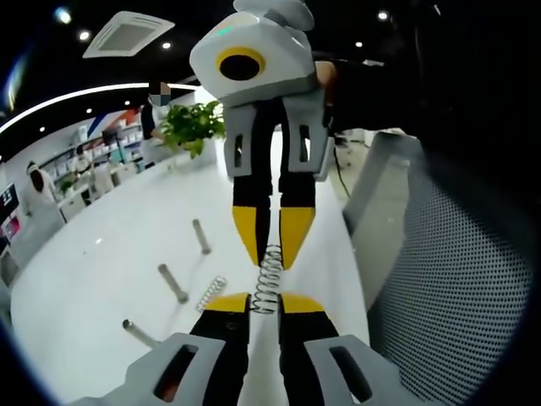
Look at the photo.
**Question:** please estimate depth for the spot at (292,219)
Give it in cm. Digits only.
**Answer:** 11.7

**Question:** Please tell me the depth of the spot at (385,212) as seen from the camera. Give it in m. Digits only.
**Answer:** 0.226

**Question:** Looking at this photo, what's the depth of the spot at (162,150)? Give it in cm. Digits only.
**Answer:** 123.8

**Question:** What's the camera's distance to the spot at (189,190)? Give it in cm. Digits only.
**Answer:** 52.6

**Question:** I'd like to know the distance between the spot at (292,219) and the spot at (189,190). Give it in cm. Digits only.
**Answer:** 49.2

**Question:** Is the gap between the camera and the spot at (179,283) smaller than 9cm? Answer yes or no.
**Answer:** No

